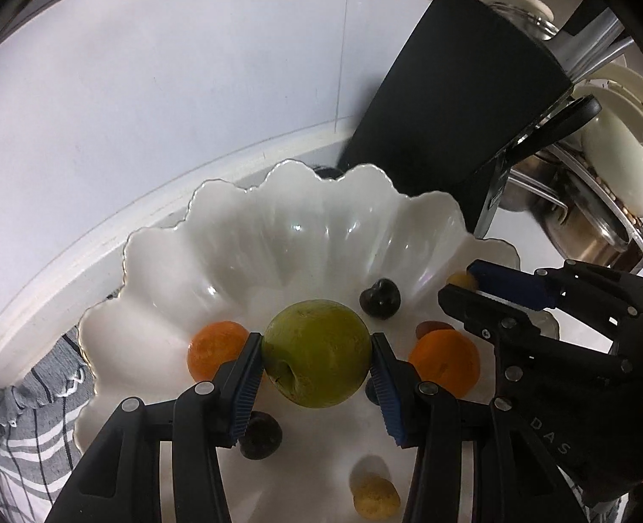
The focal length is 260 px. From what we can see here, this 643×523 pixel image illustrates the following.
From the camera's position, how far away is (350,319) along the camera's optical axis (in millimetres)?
105

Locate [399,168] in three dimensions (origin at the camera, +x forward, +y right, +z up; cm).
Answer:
(21.1, 6.8, 8.1)

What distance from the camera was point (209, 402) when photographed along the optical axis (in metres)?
0.07

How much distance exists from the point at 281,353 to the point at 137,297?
0.348 ft

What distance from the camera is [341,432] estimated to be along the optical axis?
0.443ft

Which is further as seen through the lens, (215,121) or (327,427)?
(215,121)

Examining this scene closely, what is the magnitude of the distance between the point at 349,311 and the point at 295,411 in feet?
0.27

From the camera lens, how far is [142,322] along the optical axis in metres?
0.13

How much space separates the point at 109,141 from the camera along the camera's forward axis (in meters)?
0.12

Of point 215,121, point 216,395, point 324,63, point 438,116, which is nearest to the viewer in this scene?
point 216,395

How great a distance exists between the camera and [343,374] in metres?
0.09

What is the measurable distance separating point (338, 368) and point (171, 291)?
0.405 feet

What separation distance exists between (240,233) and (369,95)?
23.5 cm

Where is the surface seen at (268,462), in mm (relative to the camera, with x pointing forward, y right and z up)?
(118, -31, -118)

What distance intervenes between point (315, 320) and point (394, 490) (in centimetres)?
10.9

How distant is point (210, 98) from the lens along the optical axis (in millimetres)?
162

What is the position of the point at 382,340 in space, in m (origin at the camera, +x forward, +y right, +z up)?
(0.107, 0.026, -0.034)

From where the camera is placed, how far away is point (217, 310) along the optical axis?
0.561 feet

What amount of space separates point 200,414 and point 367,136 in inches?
9.52

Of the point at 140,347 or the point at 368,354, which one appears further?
the point at 140,347

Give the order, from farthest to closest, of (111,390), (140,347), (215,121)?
(215,121) → (140,347) → (111,390)

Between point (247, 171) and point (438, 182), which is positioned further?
point (247, 171)

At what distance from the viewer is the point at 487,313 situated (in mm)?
101
